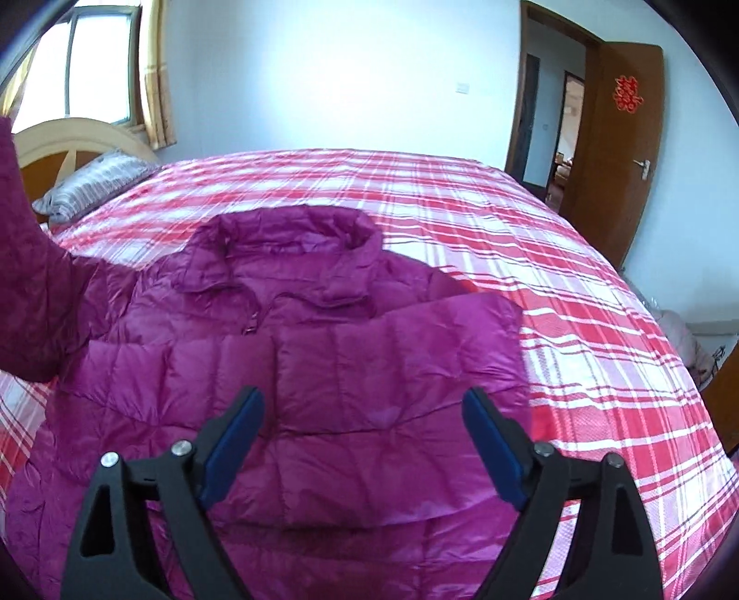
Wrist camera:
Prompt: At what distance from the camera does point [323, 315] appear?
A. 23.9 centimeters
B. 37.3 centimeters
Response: A

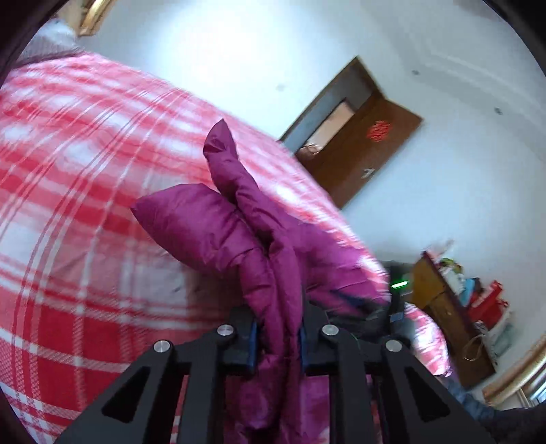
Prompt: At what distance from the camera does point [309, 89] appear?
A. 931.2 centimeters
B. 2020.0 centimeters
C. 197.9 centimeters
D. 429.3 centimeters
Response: C

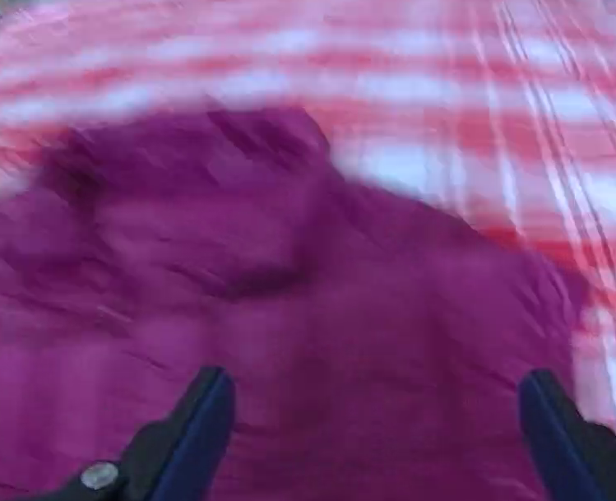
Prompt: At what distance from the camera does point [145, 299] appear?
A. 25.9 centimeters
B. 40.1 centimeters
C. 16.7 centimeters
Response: A

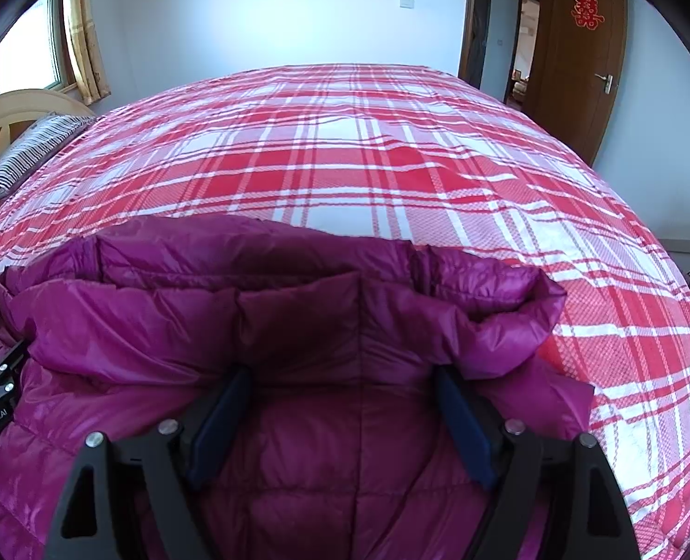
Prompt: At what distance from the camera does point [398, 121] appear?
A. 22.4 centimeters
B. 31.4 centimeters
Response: B

